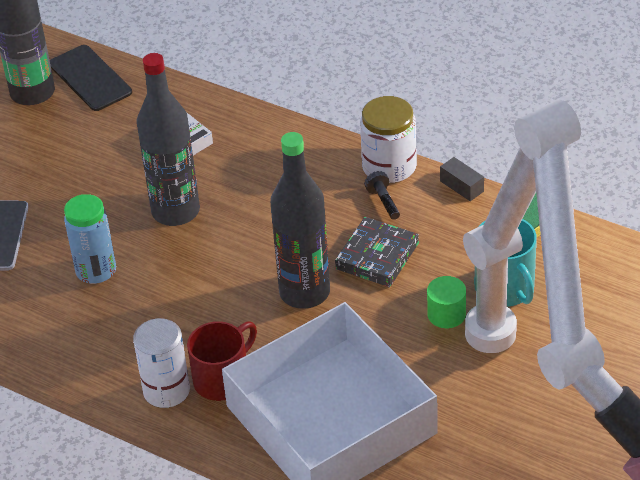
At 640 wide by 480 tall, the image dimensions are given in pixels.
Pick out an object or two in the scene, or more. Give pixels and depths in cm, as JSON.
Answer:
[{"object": "cylinder", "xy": [446, 302], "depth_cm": 261.3}, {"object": "bin", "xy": [330, 399], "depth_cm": 256.1}]

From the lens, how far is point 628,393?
7.252ft

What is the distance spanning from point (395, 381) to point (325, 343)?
12.4 centimetres

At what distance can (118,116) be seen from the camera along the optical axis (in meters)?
3.008

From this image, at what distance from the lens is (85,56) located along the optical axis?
3108 mm

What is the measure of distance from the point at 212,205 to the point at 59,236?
0.240 metres

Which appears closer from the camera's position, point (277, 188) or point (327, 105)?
point (277, 188)

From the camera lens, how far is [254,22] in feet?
14.460

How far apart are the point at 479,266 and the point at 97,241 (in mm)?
574

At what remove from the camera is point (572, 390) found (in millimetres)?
2555

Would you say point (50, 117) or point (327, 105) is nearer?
point (50, 117)

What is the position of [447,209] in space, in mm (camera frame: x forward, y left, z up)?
(2818, -196, 47)

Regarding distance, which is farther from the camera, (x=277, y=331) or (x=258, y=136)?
(x=258, y=136)

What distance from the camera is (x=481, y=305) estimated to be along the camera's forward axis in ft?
8.413

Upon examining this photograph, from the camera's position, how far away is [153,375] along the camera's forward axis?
2.516 m

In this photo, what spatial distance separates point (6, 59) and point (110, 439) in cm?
88.2

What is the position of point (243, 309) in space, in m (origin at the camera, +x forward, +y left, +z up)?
(2.693, 0.112, -0.102)

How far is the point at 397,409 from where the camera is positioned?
254.3cm
